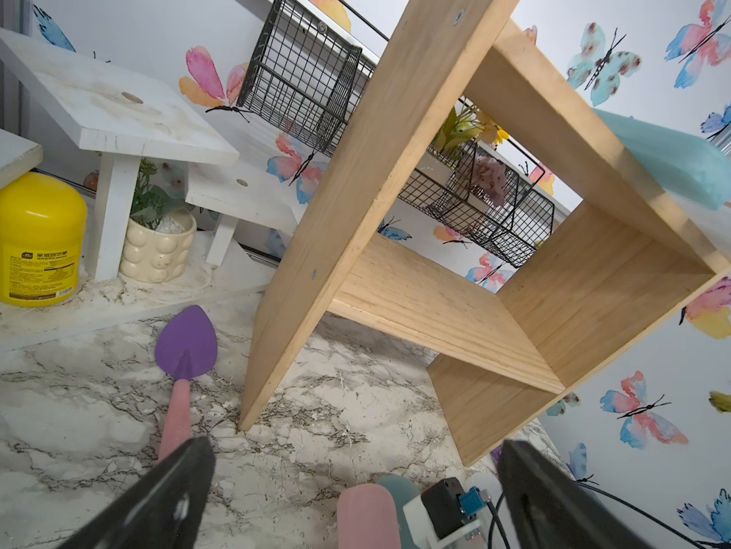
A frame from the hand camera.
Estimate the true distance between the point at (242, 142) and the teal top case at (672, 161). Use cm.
56 cm
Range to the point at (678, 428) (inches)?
25 in
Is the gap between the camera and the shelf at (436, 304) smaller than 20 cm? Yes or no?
no
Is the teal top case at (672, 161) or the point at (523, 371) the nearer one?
the teal top case at (672, 161)
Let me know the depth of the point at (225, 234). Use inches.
19 in
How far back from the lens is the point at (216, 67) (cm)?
48 cm
